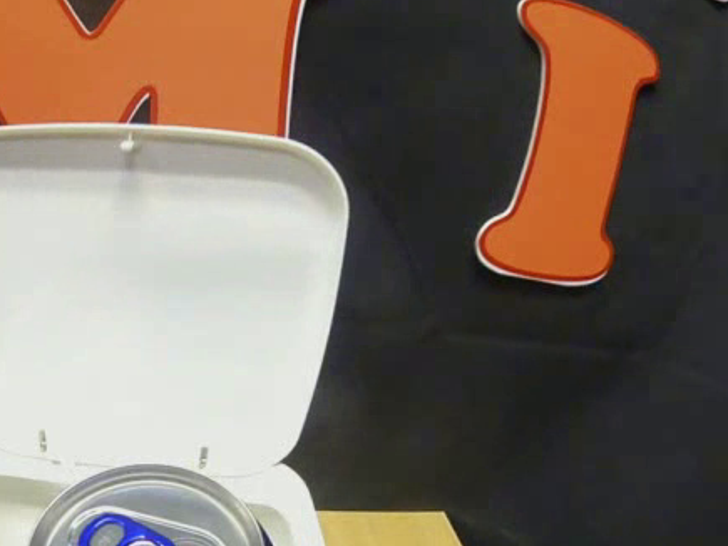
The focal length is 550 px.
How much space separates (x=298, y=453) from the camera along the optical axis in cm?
51.9

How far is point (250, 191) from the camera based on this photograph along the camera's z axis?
21.0 centimetres

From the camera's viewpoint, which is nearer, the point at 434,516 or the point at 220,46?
the point at 220,46

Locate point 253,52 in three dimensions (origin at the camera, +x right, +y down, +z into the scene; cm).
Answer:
(-6.2, -17.7, 34.7)

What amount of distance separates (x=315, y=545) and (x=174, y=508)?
117 millimetres

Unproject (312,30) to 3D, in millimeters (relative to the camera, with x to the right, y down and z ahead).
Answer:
(-19, -197, 355)

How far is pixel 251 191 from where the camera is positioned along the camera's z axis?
210mm

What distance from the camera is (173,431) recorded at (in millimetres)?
233

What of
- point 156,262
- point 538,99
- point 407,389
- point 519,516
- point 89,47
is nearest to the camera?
point 156,262

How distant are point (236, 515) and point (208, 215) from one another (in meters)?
0.137

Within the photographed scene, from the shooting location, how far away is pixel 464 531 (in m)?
0.624

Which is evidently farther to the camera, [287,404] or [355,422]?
[355,422]

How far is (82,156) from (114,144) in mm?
14

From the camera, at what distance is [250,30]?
0.341 metres

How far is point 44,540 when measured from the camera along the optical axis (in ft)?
0.310

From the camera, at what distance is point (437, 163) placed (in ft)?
1.365

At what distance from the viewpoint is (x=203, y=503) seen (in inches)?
4.51

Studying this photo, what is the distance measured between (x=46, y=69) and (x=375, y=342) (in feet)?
1.195

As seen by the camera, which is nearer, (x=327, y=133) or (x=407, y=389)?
(x=327, y=133)

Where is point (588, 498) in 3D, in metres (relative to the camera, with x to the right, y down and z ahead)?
(0.303, 0.277, 0.567)

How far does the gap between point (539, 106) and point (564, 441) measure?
15.98 inches

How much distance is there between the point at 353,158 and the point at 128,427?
271 mm

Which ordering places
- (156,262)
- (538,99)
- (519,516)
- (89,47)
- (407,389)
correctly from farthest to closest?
(519,516) → (407,389) → (538,99) → (89,47) → (156,262)
